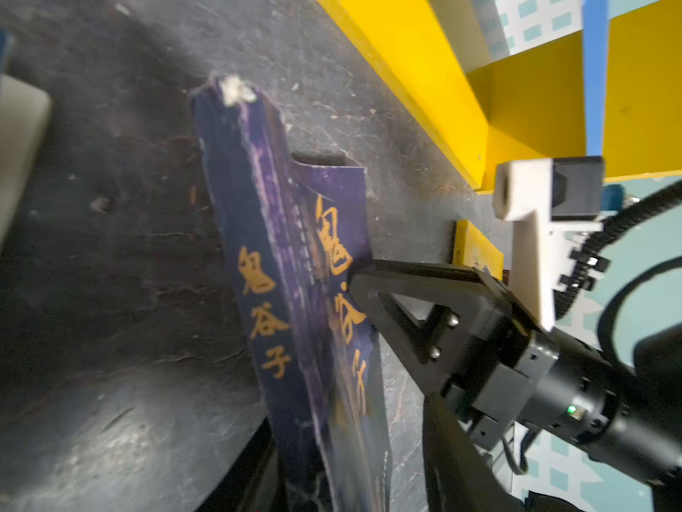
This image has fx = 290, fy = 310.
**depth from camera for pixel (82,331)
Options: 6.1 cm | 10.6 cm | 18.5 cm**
10.6 cm

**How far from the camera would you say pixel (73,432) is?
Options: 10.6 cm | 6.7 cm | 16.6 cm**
10.6 cm

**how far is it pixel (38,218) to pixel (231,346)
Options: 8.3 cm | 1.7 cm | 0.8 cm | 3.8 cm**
8.3 cm

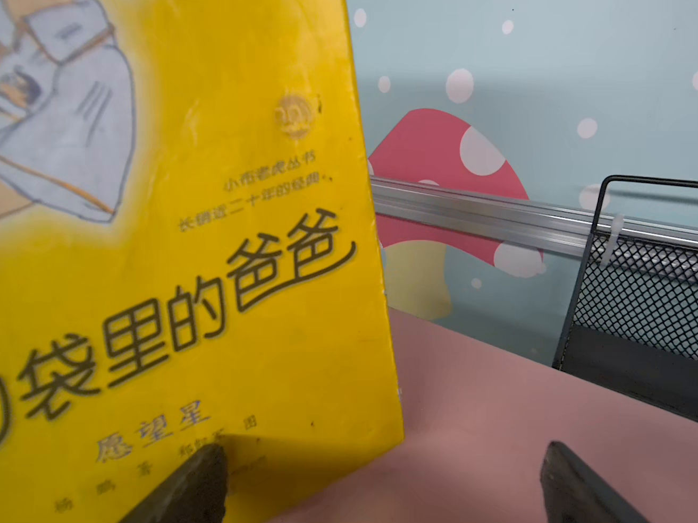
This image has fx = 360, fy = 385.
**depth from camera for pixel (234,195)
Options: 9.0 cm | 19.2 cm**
9.0 cm

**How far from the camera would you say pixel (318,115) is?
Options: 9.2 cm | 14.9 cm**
9.2 cm

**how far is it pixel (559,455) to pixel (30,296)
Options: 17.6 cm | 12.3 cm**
12.3 cm

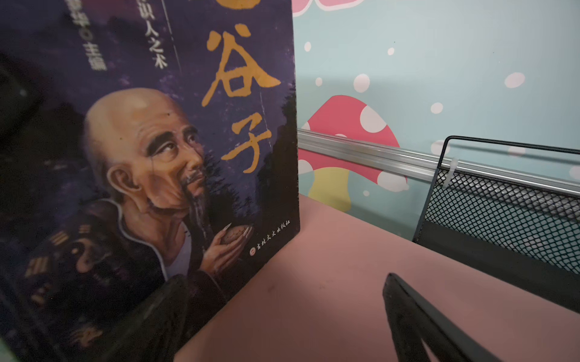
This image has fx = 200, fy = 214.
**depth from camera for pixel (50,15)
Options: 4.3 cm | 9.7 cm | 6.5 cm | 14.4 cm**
6.5 cm

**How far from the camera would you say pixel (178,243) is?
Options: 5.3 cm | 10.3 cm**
10.3 cm

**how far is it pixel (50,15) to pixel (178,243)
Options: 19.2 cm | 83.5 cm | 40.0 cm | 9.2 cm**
9.2 cm

